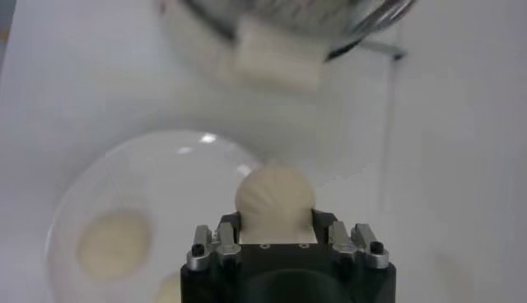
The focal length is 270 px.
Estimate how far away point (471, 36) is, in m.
0.41
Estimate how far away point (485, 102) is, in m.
0.38
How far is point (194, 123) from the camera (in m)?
0.40
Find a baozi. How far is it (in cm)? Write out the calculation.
Location: (274, 200)
Edges: (235, 203), (314, 203)
Apparent span = 314 − 235 = 79 px
Physical span ≈ 6.6 cm
Distance = focal length × physical span / apparent span = 270 × 6.6 / 79 = 22.6 cm
